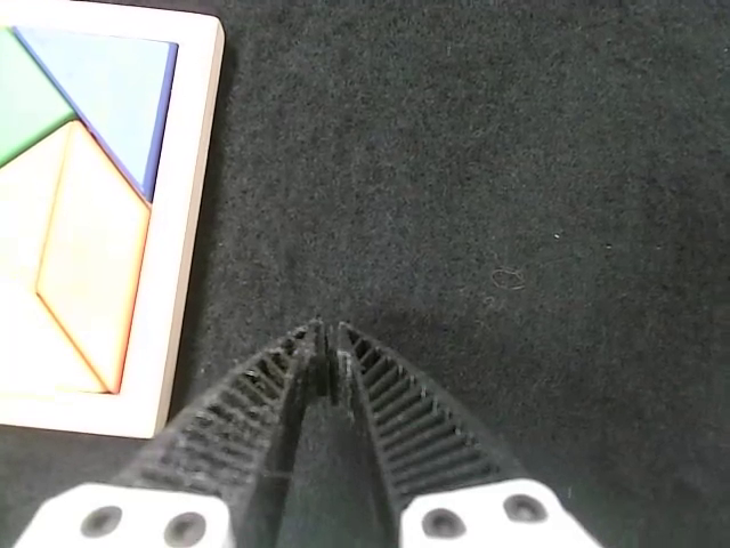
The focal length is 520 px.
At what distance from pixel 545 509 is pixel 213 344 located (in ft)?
0.337

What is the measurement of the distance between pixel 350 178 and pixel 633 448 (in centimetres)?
11.6

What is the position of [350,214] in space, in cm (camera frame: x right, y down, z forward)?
(-0.2, -1.6, 16.0)

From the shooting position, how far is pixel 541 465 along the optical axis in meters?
0.149

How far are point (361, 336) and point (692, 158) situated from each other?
12.1 centimetres

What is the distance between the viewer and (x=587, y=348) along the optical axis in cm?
15.6

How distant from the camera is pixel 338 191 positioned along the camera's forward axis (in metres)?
0.161

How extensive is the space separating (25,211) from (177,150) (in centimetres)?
4.5

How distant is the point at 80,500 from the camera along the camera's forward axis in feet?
0.250

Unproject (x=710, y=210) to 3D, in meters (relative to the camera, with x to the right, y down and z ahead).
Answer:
(0.108, -0.017, 0.160)

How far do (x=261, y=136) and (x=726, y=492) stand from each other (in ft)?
0.574

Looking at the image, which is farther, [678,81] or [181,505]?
[678,81]

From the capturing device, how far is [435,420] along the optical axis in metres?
0.099

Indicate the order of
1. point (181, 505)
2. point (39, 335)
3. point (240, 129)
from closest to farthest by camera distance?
point (181, 505) → point (39, 335) → point (240, 129)

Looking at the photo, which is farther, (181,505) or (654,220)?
(654,220)

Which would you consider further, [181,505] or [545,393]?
[545,393]

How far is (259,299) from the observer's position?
0.154 metres

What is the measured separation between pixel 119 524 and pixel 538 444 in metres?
0.116

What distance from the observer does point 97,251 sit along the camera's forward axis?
146 millimetres

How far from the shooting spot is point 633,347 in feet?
0.514

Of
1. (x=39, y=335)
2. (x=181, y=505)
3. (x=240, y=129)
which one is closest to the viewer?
(x=181, y=505)

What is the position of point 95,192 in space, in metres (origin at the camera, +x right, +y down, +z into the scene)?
(-0.075, -0.021, 0.149)

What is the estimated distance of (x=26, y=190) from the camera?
0.147m
